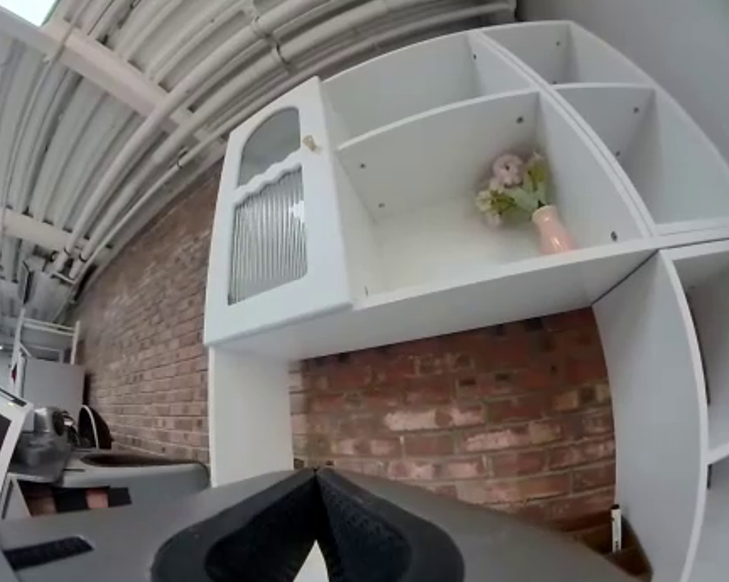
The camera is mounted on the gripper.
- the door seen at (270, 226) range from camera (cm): 45.1
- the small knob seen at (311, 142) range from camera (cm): 45.7
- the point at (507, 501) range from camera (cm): 41.1
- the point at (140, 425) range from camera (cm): 86.2
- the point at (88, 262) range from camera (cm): 157.7
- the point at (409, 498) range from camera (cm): 7.0
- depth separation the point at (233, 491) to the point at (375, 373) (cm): 54.3
